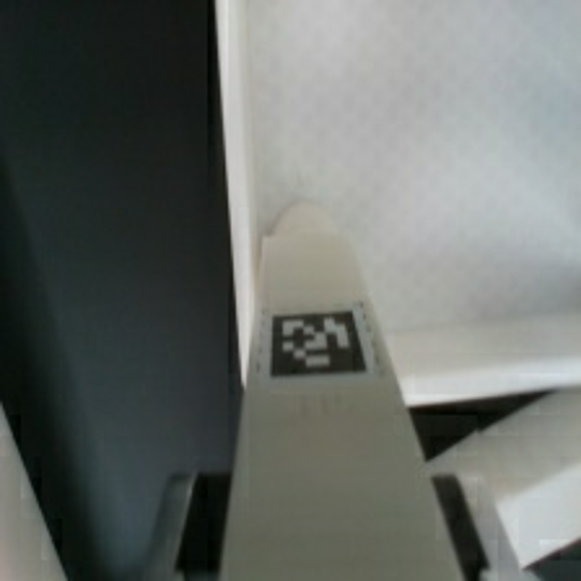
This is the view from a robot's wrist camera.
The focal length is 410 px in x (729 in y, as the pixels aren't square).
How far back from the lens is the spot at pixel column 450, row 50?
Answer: roughly 16.1 centimeters
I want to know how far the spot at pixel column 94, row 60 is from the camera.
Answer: roughly 16.1 centimeters
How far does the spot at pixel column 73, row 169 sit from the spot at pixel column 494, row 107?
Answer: roughly 17.1 centimeters
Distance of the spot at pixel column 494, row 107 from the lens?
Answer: roughly 16.5 centimeters
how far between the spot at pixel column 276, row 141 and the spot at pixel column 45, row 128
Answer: roughly 9.3 centimeters
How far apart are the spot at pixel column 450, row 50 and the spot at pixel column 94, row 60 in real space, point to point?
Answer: roughly 13.9 centimeters
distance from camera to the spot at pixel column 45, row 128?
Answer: roughly 16.6 centimeters
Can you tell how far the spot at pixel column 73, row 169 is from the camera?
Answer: roughly 16.9 centimeters
